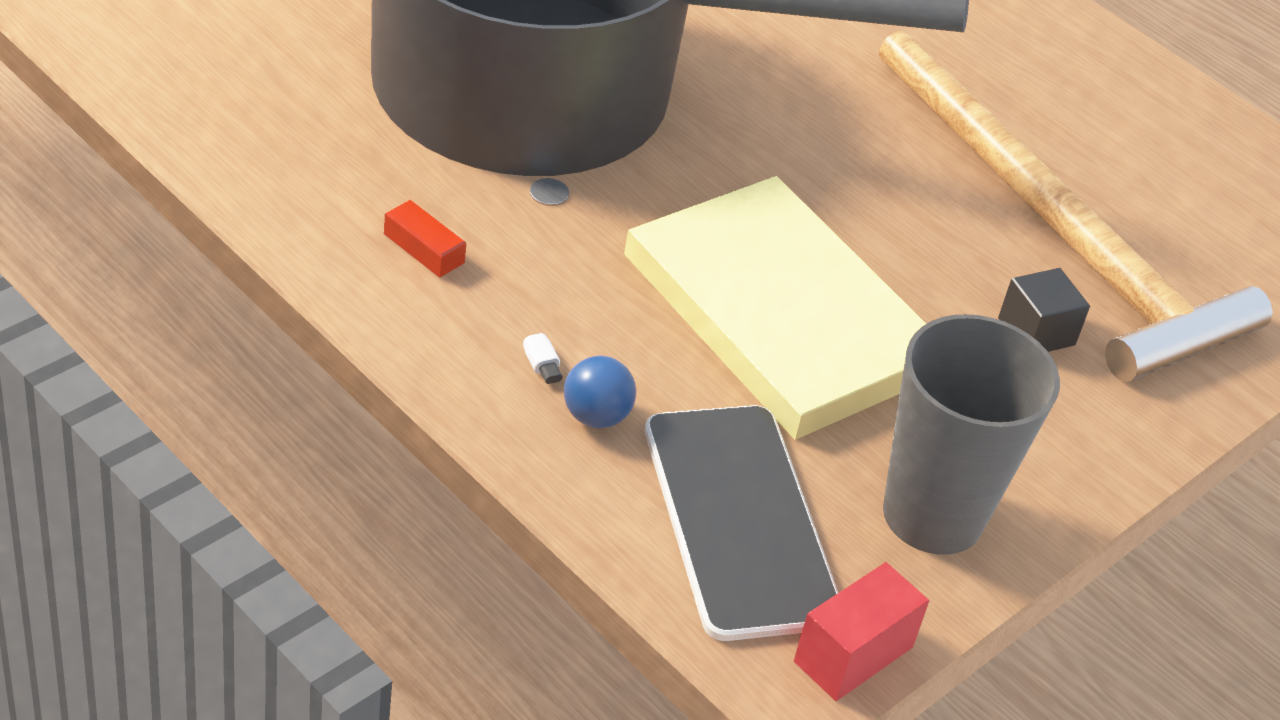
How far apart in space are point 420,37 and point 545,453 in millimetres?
279

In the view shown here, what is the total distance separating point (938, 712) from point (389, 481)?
0.623m

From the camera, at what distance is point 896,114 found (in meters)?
1.419

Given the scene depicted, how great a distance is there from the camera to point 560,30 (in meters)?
1.248

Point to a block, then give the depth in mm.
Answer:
(860, 631), 1057 mm

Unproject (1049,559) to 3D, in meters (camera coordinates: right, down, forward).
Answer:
(0.221, 0.108, 1.160)

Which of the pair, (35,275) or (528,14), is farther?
(35,275)

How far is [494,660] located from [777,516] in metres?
1.040

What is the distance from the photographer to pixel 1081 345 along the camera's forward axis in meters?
1.283

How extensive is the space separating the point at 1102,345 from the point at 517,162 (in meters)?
0.371

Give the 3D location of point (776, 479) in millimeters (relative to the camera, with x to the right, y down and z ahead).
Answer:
(74, 65, 1164)

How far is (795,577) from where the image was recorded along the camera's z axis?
1117mm

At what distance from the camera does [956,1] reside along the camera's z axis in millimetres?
1266

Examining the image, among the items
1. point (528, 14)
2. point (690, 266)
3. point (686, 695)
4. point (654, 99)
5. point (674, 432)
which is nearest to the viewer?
point (686, 695)

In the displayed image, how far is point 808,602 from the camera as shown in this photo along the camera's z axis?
1.107 meters

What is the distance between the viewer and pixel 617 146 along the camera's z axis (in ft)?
4.397

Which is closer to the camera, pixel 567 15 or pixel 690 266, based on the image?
pixel 690 266

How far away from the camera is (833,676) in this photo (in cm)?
106.6
